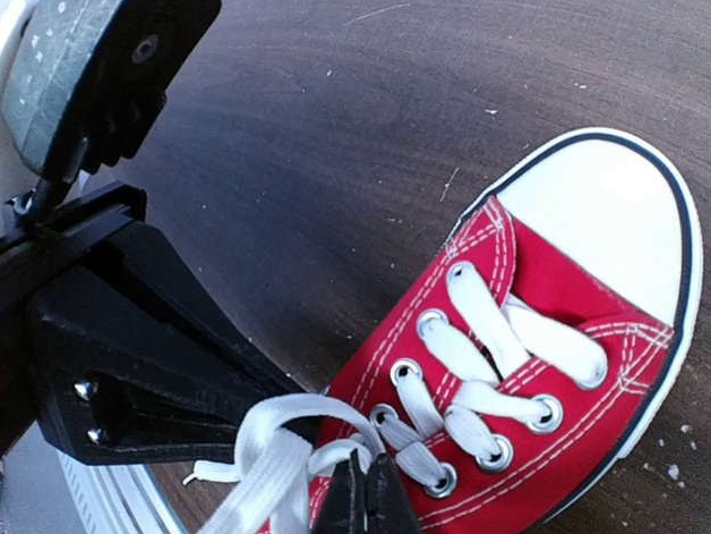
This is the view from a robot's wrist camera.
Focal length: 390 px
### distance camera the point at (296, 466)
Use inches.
roughly 3.3 inches

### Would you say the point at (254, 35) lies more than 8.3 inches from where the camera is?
yes

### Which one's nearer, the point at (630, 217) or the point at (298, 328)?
the point at (630, 217)

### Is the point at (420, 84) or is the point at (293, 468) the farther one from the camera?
the point at (420, 84)

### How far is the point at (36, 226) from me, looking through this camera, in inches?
roughly 3.3 inches

